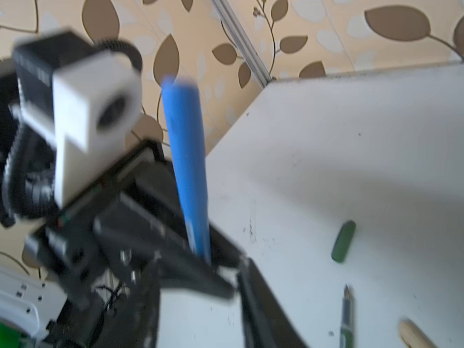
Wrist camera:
Query: How far is the green pen seen at (x=347, y=301) from the end effector fingertips, in inches?
Result: 11.3
Query: To aim at the blue pen seen at (x=182, y=106), where should the TCP go, across and up or down, in inches? Count right and down as positive.
Result: -0.2, -2.5
